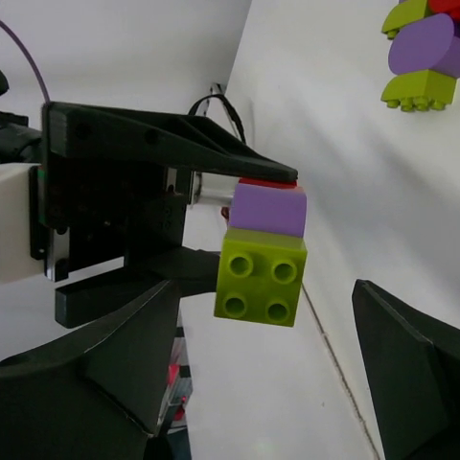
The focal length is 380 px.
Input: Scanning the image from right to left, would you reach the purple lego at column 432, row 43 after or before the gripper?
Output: Before.
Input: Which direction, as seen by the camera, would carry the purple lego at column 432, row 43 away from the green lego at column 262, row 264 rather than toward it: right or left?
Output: Right.
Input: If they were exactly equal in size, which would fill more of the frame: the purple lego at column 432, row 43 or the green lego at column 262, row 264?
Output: The green lego.
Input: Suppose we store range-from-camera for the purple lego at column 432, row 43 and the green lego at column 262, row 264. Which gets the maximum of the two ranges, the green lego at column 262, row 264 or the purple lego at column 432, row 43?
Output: The purple lego.
